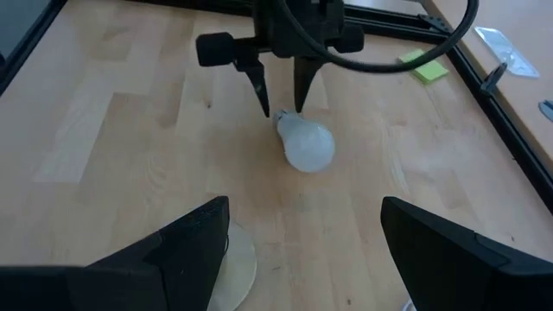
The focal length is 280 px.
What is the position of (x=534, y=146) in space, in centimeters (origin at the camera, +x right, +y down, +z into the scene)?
(43.5, -1.8, 47.3)

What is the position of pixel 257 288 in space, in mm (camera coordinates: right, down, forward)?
(-20, 125, 266)

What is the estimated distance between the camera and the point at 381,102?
0.461 m

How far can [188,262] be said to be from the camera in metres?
0.071

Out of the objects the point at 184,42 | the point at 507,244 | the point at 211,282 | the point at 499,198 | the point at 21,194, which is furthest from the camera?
the point at 184,42

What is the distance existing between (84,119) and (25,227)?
13.6cm

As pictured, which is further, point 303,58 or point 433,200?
point 433,200

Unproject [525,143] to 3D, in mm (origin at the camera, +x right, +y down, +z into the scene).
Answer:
(395, -21, 444)

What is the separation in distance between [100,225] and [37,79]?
9.24 inches

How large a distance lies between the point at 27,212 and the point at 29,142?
8.8 centimetres

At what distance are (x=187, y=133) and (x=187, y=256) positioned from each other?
30.3 centimetres

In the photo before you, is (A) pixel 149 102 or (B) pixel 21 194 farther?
(A) pixel 149 102

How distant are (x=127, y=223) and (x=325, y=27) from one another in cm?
26.7

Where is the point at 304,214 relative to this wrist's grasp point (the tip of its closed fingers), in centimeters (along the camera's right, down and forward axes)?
(1.9, 4.7, 21.0)

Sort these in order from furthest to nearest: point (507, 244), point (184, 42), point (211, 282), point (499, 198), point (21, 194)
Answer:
point (184, 42) → point (499, 198) → point (507, 244) → point (21, 194) → point (211, 282)

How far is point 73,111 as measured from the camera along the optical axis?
1.122ft

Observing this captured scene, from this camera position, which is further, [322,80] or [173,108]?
[322,80]

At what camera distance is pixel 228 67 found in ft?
1.443

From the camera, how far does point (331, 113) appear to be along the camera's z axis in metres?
0.423

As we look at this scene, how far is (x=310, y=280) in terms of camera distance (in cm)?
27.9

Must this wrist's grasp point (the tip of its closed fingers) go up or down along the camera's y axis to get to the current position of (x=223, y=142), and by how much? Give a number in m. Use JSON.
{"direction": "up", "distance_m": 0.038}

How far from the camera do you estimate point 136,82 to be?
388 millimetres

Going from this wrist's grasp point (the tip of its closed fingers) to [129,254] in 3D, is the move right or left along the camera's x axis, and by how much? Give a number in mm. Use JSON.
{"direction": "left", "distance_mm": 44}

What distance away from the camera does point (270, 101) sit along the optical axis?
415 millimetres

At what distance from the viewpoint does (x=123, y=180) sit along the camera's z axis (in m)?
0.303

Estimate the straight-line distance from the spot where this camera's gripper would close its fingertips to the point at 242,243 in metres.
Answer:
0.196

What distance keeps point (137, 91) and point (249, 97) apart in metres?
0.152
